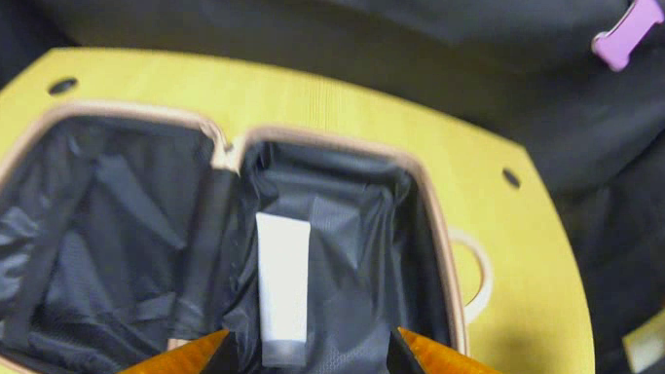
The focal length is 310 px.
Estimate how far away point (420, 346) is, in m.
0.12
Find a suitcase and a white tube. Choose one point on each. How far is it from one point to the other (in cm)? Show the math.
Suitcase: at (90, 245), depth: about 19.8 cm
White tube: at (282, 274), depth: about 27.2 cm
Gap across the image: about 15.6 cm
Depth gap = 27.2 - 19.8 = 7.4 cm
Distance = sqrt(gap across the image^2 + depth gap^2) = sqrt(15.6^2 + 7.4^2) = 17.3 cm
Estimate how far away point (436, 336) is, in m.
0.25
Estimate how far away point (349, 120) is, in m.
0.46
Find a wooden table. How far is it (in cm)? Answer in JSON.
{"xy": [333, 99], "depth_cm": 47.7}
